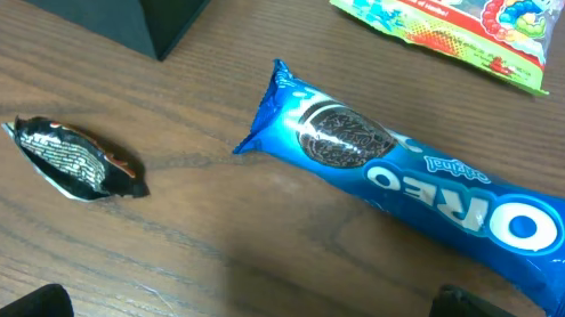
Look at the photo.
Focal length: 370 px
Input: Which half of the photo would a careless crop have to discard to lose the blue Oreo pack, left or right?
Output: right
Input: In a right-to-left scan of the image, is the blue Oreo pack met before or after the midpoint?
Output: before
